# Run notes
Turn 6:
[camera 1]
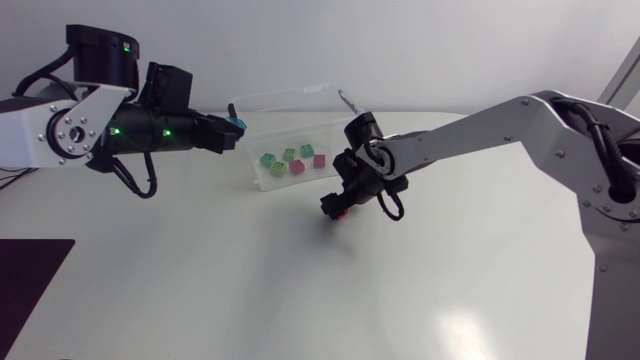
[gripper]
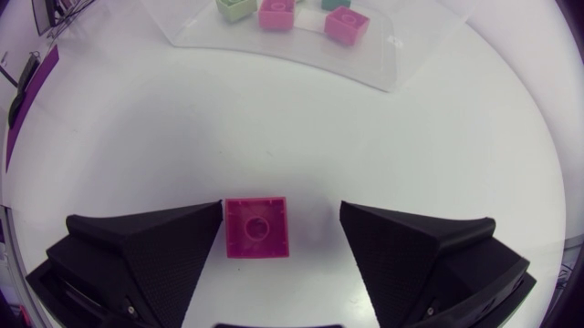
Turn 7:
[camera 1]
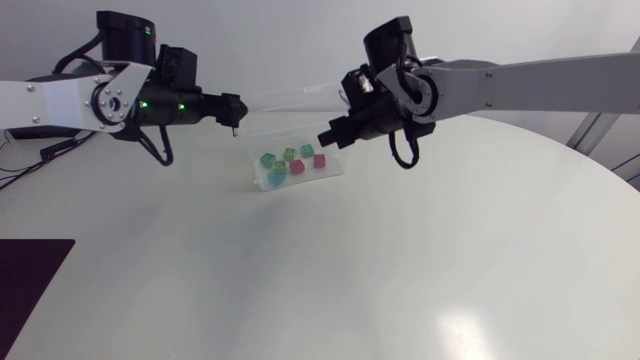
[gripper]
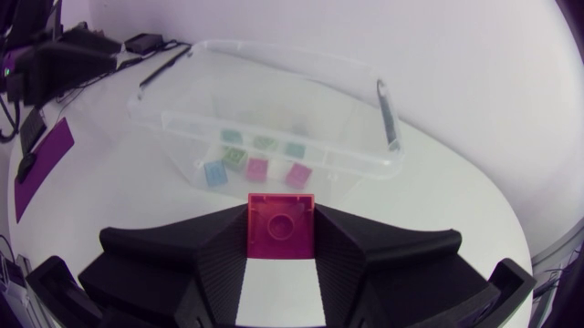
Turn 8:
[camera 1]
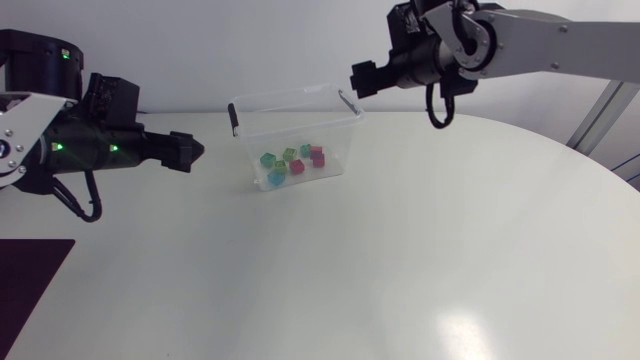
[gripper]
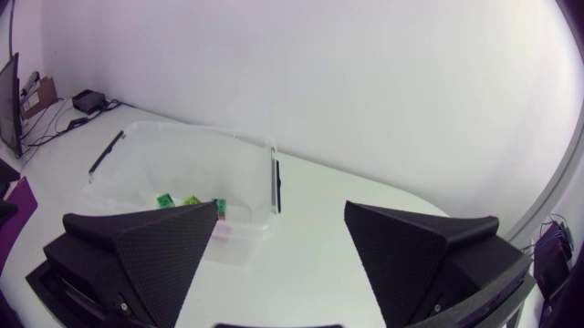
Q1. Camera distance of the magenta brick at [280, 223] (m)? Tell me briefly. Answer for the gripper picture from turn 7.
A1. Roughly 0.095m.

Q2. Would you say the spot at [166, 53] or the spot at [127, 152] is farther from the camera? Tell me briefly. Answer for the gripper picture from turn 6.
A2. The spot at [166, 53].

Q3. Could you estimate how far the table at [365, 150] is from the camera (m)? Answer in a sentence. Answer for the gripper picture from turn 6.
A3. I'd say 0.135m.

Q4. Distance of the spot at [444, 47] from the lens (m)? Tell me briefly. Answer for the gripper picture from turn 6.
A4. Maybe 0.181m.

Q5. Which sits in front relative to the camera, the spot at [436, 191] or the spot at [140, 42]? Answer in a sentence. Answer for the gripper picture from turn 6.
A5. The spot at [436, 191] is closest.

